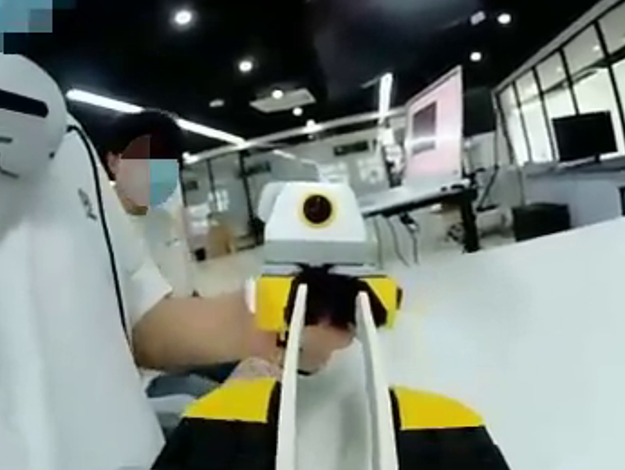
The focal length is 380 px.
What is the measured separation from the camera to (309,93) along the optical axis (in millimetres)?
5146

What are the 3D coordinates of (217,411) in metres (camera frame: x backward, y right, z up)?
(-0.086, -0.024, -0.044)

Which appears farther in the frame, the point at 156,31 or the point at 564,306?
the point at 156,31

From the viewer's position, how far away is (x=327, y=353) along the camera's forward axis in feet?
0.871

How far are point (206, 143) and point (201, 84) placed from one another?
51.92 inches

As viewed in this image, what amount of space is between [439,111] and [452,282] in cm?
46.6

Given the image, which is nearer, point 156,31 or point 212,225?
point 156,31

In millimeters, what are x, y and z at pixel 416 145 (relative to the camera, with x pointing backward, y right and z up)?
(-968, 275, 236)

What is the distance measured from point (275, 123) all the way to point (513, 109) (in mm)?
3867

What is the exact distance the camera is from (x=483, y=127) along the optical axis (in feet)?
8.024

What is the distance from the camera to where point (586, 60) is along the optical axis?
3646mm

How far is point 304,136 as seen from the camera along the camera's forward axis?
5.372m

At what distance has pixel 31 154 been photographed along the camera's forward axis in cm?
21.9

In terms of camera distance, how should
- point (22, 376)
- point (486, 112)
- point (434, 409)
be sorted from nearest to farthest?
point (434, 409), point (22, 376), point (486, 112)

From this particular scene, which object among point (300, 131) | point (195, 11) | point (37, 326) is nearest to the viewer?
point (37, 326)

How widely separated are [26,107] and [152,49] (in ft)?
12.763

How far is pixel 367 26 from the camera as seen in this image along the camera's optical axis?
2.778ft

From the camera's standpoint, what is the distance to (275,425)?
8.3 cm

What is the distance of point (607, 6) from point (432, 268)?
4.679 metres

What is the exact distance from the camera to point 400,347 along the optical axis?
36.8 cm

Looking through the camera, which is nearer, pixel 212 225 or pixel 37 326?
pixel 37 326

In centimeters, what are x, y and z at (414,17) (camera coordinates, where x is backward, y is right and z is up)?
(-70.8, 21.8, 46.9)

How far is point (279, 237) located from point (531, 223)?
9.123 ft
